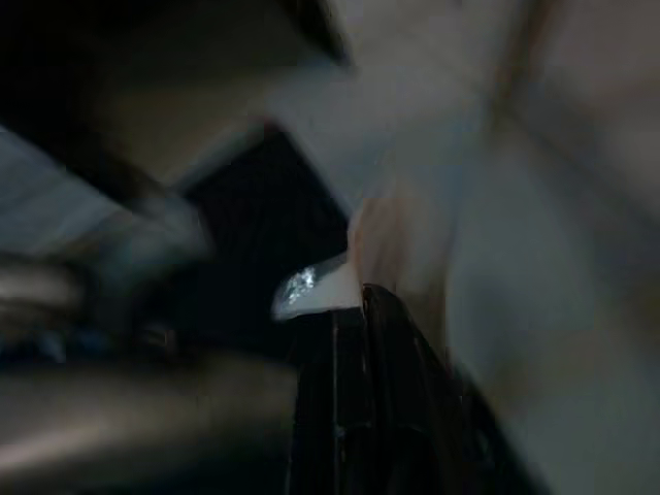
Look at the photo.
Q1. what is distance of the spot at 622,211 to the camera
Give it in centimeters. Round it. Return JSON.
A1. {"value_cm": 86}

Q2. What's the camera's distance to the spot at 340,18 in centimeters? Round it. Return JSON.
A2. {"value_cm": 107}

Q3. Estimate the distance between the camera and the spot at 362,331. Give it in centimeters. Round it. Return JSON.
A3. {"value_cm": 9}

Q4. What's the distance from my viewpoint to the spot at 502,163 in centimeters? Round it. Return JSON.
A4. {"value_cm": 87}

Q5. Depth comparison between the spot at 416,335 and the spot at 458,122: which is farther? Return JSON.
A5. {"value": "spot at 458,122"}

